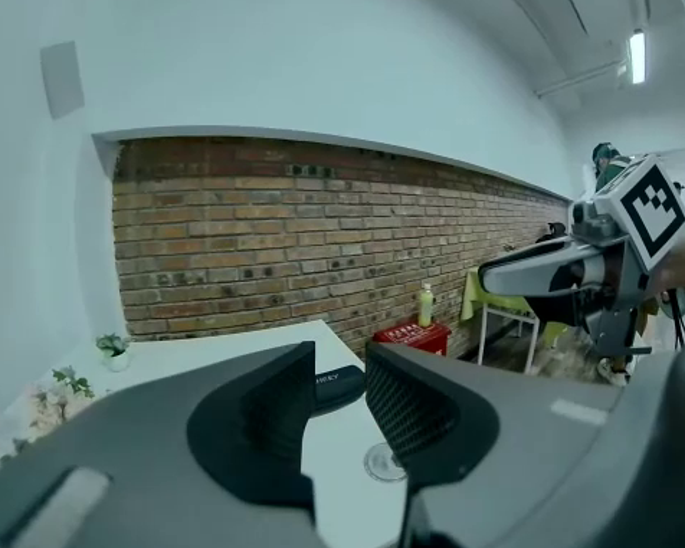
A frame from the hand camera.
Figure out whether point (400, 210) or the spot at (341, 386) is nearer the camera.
The spot at (341, 386).

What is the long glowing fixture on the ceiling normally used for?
It is used to light up the room.

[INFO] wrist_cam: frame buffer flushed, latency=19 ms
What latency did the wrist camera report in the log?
The log reported a latency of 19 ms.

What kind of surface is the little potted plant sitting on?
A white tabletop

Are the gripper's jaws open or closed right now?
Slightly open

